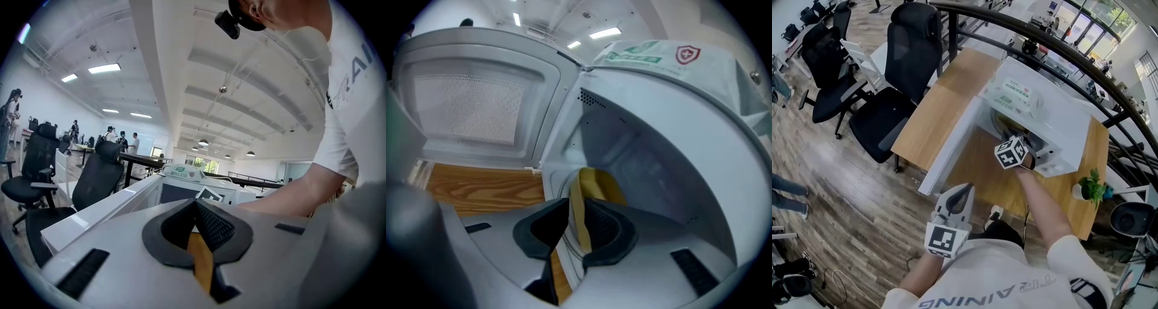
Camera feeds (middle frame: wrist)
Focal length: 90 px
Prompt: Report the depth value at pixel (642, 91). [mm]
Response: 48 mm

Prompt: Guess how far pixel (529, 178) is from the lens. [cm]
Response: 22.5 cm

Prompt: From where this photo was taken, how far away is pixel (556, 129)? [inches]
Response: 6.7 in

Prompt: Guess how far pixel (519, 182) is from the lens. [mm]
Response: 203 mm

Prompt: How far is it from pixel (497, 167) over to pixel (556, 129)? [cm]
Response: 17.0 cm

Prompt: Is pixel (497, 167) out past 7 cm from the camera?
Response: yep

